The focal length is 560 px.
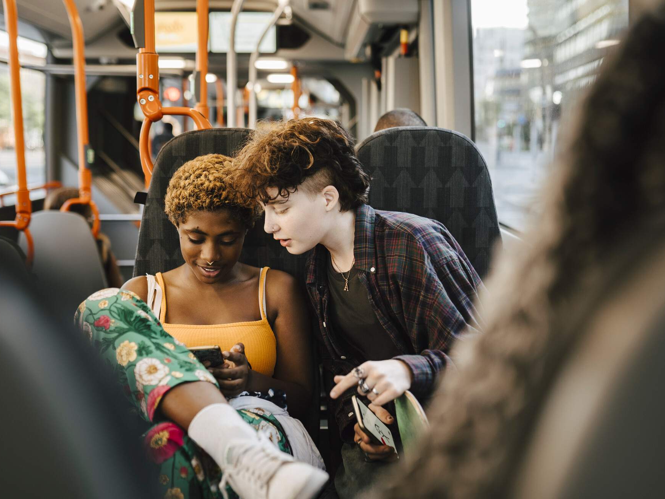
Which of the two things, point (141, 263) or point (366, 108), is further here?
point (366, 108)

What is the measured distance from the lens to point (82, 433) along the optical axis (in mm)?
622

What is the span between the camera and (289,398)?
1.38 m

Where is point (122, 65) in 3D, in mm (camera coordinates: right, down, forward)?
(-2545, -2234, 6769)

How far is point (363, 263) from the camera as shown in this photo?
1268 millimetres

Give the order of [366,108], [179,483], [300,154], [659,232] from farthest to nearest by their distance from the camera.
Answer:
[366,108] > [300,154] > [179,483] > [659,232]

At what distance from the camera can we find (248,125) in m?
9.46

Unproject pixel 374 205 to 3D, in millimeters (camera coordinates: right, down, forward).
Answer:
(119, -125, 1573)

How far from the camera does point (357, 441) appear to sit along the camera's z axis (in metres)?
1.23

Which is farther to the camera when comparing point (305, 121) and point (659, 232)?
point (305, 121)

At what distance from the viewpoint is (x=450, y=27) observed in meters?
3.16

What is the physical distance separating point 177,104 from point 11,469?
734 centimetres

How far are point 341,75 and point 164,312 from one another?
6.15 metres

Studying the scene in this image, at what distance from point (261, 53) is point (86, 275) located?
152 inches

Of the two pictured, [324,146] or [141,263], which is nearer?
[324,146]

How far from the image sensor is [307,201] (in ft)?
4.06

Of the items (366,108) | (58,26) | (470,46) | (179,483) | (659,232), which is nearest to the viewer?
(659,232)

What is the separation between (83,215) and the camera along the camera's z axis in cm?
408

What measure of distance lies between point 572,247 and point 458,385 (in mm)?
158

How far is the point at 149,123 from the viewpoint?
1896mm

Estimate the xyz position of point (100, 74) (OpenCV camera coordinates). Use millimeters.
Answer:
(-2679, -2018, 6449)

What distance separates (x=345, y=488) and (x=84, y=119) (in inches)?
127

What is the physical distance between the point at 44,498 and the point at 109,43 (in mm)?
6872
